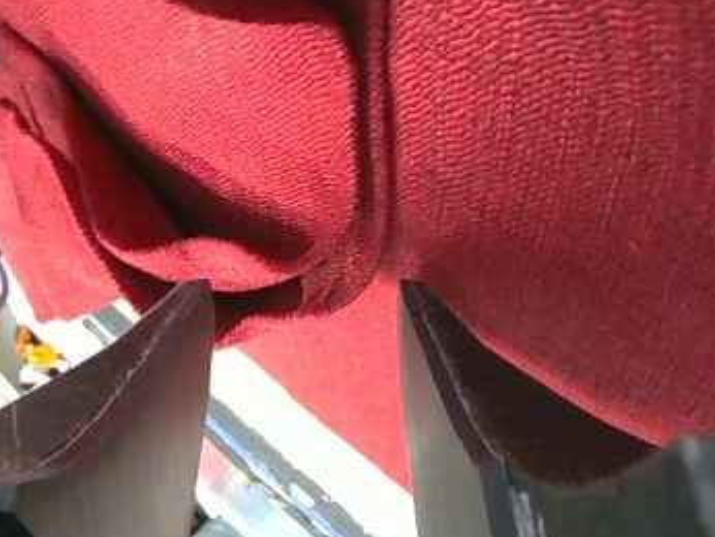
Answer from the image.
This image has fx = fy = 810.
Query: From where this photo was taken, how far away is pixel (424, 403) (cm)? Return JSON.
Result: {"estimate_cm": 11.1}
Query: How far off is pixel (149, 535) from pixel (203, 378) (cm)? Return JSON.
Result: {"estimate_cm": 3.8}
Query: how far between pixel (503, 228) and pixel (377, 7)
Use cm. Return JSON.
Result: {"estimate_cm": 3.8}
